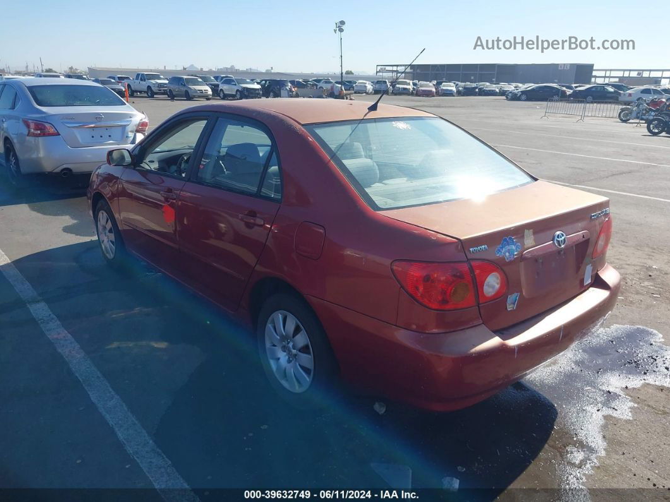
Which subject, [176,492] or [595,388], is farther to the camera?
[595,388]

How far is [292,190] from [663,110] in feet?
74.0

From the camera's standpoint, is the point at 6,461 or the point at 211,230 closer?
the point at 6,461

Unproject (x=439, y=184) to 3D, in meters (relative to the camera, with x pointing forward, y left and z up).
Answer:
(3.28, -0.62, 0.40)

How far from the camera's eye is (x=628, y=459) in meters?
2.96

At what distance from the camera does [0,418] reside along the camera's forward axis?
324cm

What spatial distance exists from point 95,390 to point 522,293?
2681 mm

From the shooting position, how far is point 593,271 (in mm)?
3354

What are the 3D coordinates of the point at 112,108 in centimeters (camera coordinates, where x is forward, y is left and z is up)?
(891, 361, 231)

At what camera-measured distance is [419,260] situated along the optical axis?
2527mm

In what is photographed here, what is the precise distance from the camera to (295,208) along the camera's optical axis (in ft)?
10.1

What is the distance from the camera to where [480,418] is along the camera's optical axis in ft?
10.8

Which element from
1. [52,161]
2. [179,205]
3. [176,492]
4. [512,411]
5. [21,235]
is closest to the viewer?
[176,492]

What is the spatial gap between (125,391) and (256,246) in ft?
4.23

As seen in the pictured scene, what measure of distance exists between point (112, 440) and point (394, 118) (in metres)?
2.71

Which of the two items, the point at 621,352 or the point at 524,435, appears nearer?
the point at 524,435

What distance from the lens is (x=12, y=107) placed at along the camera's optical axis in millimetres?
9000

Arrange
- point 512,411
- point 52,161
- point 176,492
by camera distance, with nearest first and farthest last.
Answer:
point 176,492 < point 512,411 < point 52,161

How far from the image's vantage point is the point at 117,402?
340 centimetres

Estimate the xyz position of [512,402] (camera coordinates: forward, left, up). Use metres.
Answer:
(3.47, -1.12, -0.96)

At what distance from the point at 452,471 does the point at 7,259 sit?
5216 mm

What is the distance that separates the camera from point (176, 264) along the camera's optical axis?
14.0ft

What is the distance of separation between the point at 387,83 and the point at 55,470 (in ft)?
178
